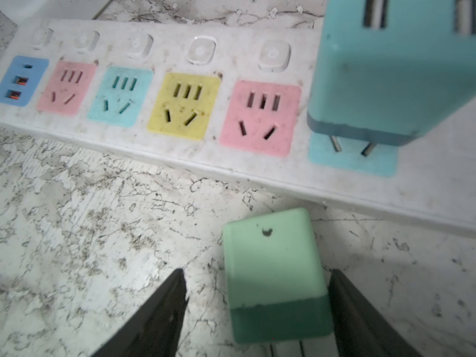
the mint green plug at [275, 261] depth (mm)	85
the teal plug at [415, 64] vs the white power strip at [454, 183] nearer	teal plug
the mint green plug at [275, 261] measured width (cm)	3.9
